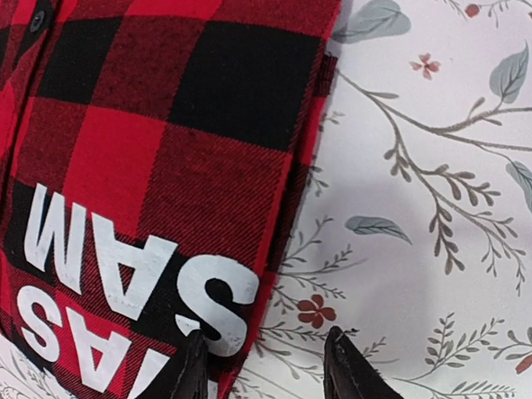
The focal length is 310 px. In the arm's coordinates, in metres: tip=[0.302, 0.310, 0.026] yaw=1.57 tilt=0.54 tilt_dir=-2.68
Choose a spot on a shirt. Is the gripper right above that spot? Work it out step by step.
Shirt: pixel (148, 101)
Where the gripper would land: (277, 320)
Offset right in the image: about -0.047 m
Offset up in the image: about 0.088 m
Image right, in the arm's axes = (cos(yaw), sin(yaw)) = (cos(1.57), sin(1.57)) = (0.001, 1.000)
Image up, in the arm's axes = (-sin(yaw), cos(yaw)) = (-1.000, 0.001)
Move = offset right * image right + offset up * image up = -0.047 * (0.001, 1.000) + 0.088 * (-1.000, 0.001) = (-0.088, -0.047) m
New position = tip + move = (0.302, 0.310) + (-0.088, -0.047) = (0.214, 0.263) m
Length of the move = sqrt((-0.088)^2 + (-0.047)^2) = 0.100 m
Lined up (within 0.02 m)? 0.100 >= 0.02, so no
